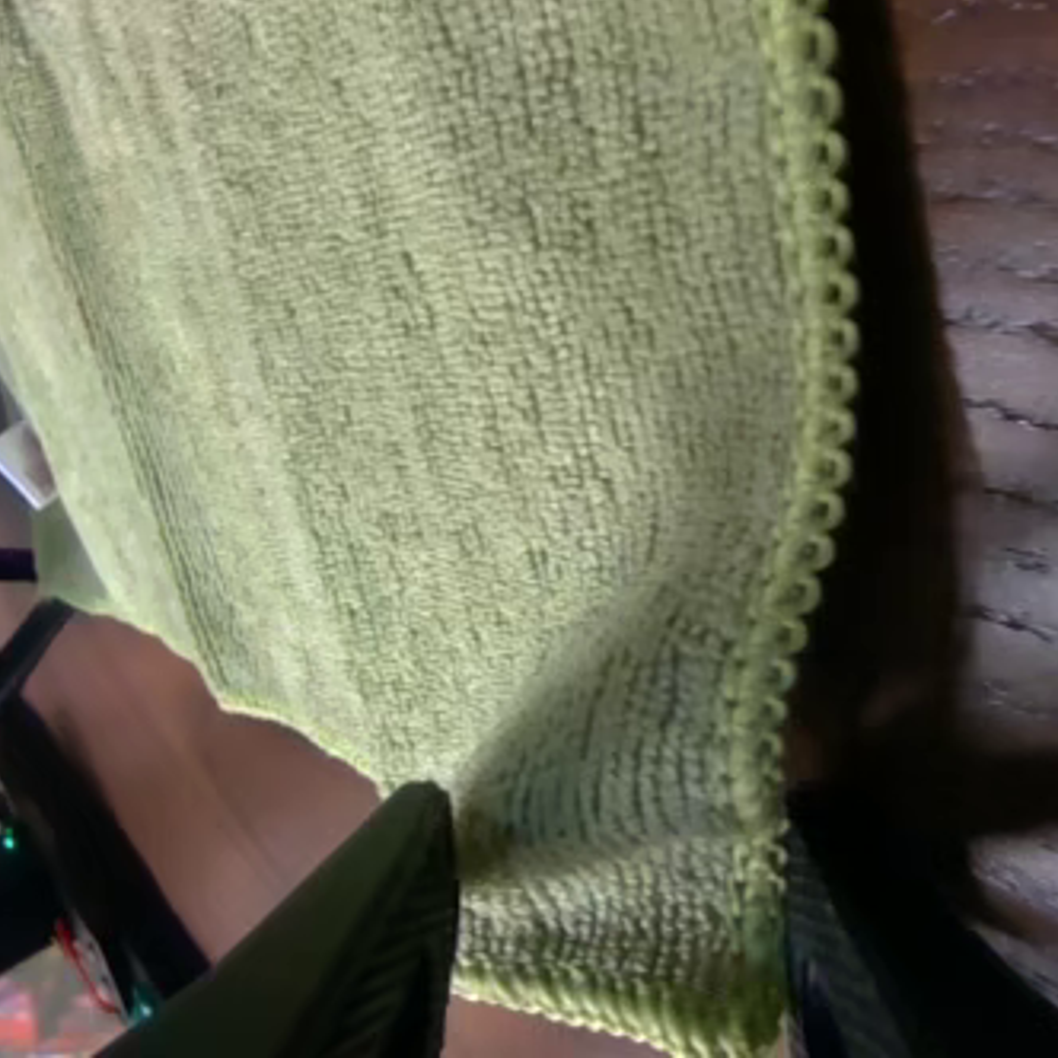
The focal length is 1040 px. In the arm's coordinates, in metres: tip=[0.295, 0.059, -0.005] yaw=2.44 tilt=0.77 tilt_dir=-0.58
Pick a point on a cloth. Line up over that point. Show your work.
Cloth: at (380, 167)
Where the gripper would land: (612, 859)
Gap right in the image: about -0.045 m
Gap up in the image: about 0.053 m
Image right, in the arm's axes = (cos(yaw), sin(yaw)) = (cos(2.44), sin(2.44)) = (-0.764, 0.645)
Image up, in the arm's axes = (-sin(yaw), cos(yaw)) = (-0.645, -0.764)
Move = gap right * image right + gap up * image up = -0.045 * (-0.764, 0.645) + 0.053 * (-0.645, -0.764) = (0.000, -0.070) m
Goal = tip + move = (0.295, 0.059) + (0.000, -0.070) = (0.295, -0.011) m
Length of the move = sqrt(0.000^2 + (-0.070)^2) = 0.070 m
Lined up already (within 0.02 m)? 0.070 >= 0.02, so no
